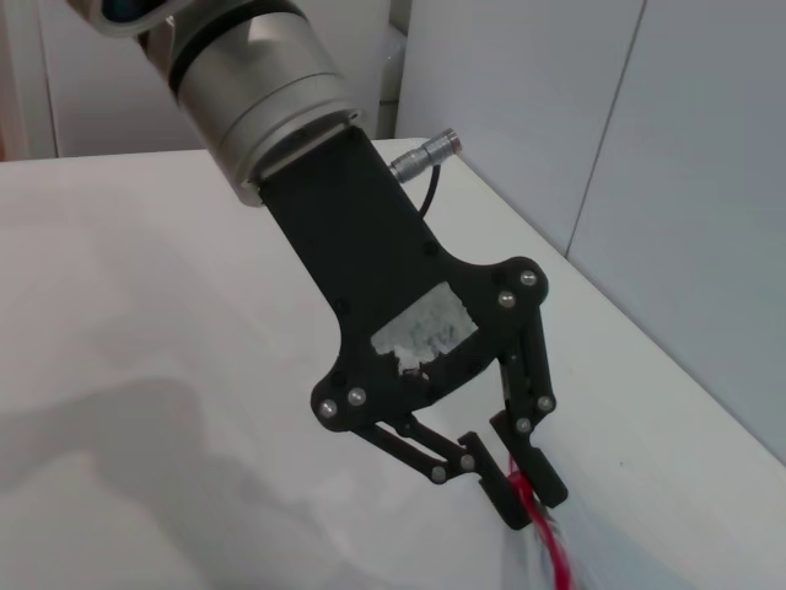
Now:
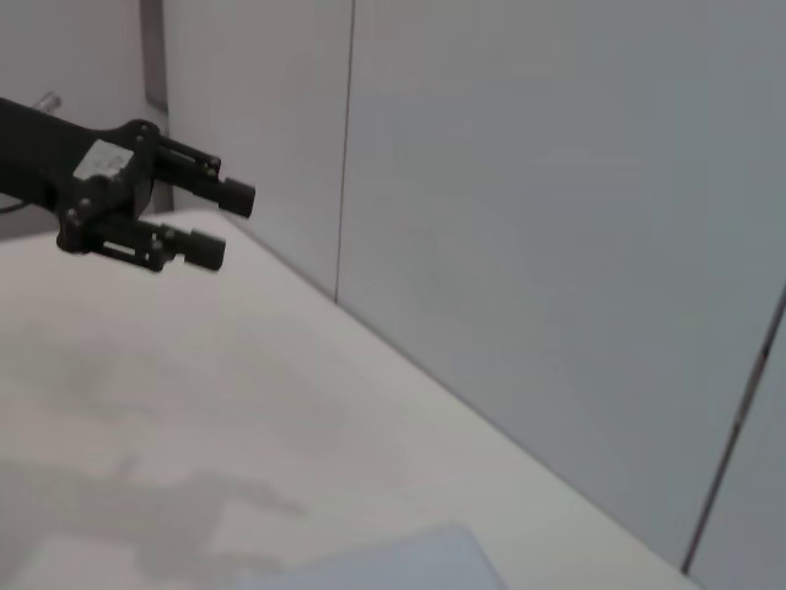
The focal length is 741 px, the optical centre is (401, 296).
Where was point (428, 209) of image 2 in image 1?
[711, 175]
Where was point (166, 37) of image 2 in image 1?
out of view
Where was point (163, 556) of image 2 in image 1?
[394, 502]
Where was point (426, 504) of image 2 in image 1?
[666, 505]
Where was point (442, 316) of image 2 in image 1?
[702, 297]
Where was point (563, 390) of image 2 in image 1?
out of view
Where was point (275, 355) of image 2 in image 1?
hidden
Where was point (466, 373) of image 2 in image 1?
[719, 364]
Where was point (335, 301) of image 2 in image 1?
[565, 256]
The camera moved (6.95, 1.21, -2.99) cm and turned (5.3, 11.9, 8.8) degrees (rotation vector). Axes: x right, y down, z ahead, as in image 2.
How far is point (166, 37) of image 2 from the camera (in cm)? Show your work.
In image 1: out of view, so can't triangulate
Estimated depth ≈ 87.8 cm
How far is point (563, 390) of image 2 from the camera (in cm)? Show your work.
In image 1: out of view, so can't triangulate
Estimated depth ≈ 51.9 cm
